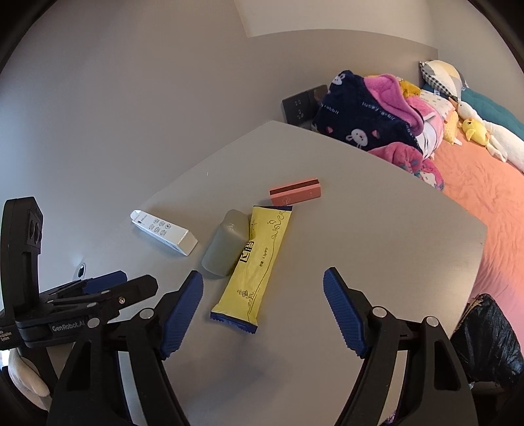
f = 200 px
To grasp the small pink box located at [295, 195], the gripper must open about 2.5 cm.
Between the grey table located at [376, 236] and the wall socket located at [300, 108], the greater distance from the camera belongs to the wall socket.
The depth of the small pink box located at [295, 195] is 24.8 cm.
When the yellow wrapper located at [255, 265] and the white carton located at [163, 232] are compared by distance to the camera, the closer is the yellow wrapper.
